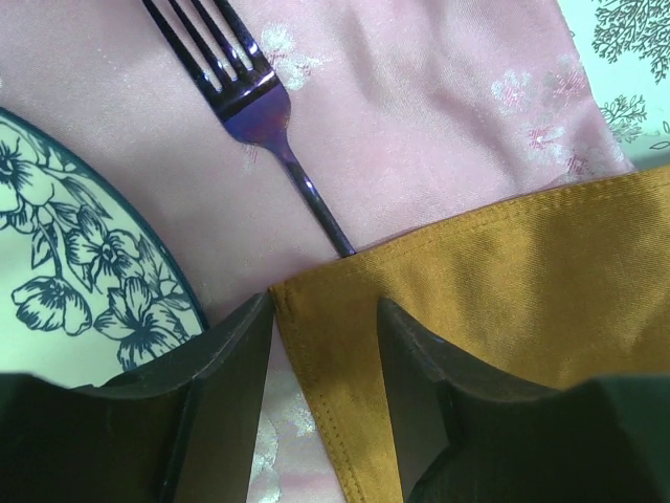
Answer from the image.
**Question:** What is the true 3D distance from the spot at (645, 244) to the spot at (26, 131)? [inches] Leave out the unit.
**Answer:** 7.8

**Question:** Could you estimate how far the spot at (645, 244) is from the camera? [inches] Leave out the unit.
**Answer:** 5.7

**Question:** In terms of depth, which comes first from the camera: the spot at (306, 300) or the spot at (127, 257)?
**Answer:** spot at (127, 257)

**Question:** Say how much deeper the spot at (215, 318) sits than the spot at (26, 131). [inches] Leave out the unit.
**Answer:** 1.5

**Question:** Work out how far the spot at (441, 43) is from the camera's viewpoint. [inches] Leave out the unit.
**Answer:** 4.9

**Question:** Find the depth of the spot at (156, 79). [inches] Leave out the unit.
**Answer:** 5.0

